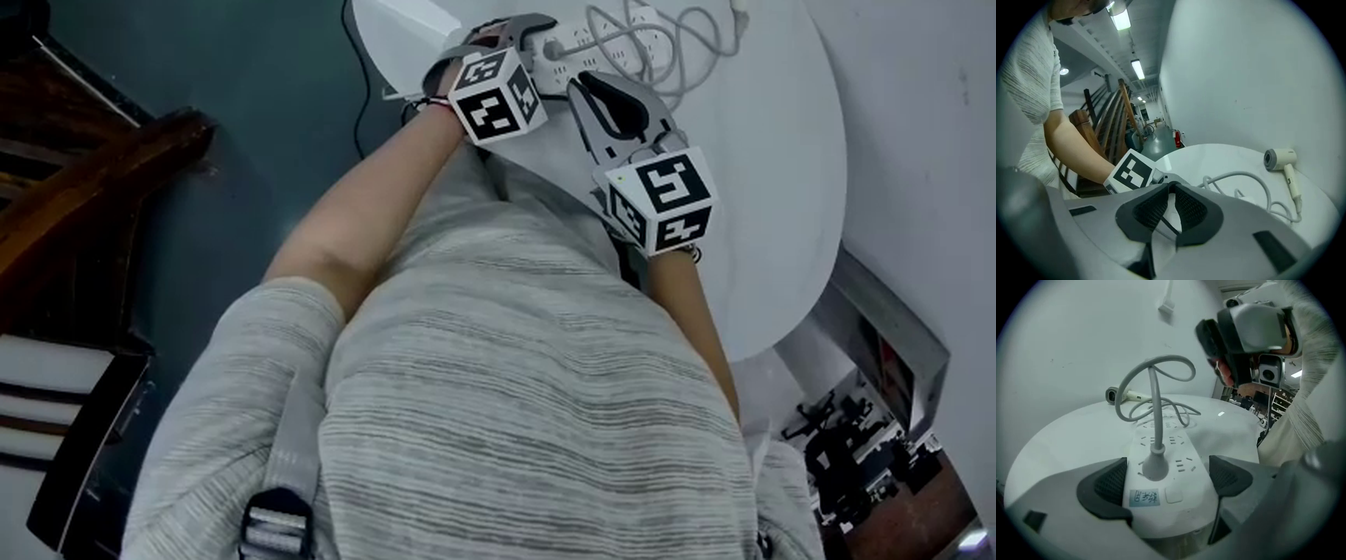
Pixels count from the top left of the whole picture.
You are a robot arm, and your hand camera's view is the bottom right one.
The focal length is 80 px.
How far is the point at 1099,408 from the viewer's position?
0.800 ft

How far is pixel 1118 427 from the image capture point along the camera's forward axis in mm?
174

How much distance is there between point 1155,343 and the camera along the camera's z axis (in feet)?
1.169

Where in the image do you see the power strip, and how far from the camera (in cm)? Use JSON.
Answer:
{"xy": [1173, 496], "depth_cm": 5.7}

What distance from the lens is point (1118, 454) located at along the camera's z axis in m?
0.114

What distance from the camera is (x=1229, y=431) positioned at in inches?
8.91

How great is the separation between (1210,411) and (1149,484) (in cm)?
38.1

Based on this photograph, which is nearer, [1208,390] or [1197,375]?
[1197,375]

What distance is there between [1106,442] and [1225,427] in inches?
12.79

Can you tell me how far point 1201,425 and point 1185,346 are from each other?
598 mm

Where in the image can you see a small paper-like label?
(1143, 497)

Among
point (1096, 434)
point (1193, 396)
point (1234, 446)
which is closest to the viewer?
point (1096, 434)

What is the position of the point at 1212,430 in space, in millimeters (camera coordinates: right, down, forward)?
(117, 32, 217)

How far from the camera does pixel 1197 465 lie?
0.289 ft

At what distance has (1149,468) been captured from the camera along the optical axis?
7.1 cm

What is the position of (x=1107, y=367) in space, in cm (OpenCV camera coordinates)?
(-27.6, -23.0, 27.4)

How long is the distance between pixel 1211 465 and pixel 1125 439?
147 mm

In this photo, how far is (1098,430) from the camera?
15.2cm

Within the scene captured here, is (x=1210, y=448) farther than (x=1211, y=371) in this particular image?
No
